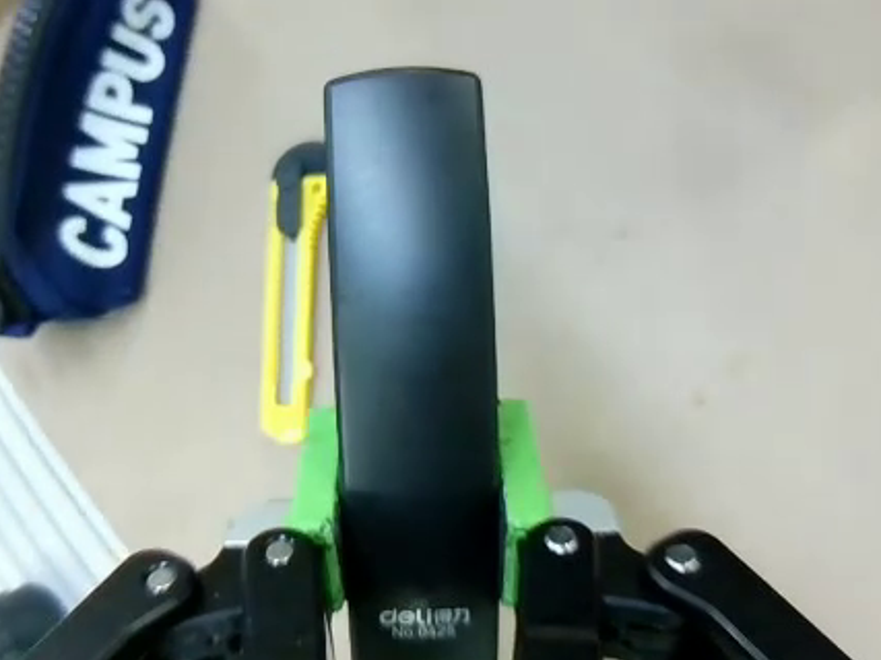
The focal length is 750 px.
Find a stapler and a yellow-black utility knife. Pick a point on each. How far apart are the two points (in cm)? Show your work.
Stapler: at (411, 316), depth ~ 12.3 cm
Yellow-black utility knife: at (296, 304), depth ~ 36.6 cm
Offset across the image ~ 4.6 cm
Depth offset = 36.6 - 12.3 = 24.3 cm
Total distance = sqrt(offset across the image**2 + depth offset**2) = sqrt(4.6**2 + 24.3**2) = 24.7 cm
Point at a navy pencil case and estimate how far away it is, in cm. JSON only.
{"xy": [87, 147], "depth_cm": 36.9}
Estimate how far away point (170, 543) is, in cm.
36.7
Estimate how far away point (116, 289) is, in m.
0.375
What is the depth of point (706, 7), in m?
0.334
